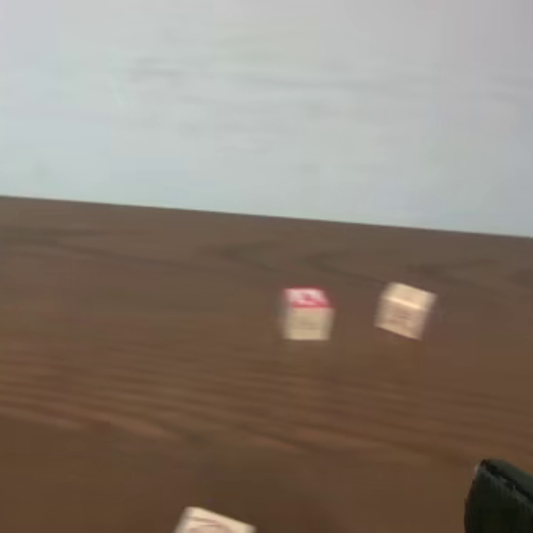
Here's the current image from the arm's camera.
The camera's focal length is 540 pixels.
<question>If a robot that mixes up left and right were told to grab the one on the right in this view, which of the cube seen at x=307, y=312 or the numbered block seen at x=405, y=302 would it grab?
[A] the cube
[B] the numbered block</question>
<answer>A</answer>
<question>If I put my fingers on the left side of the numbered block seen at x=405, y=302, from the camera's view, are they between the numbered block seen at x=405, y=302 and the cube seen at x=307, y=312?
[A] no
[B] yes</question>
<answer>B</answer>
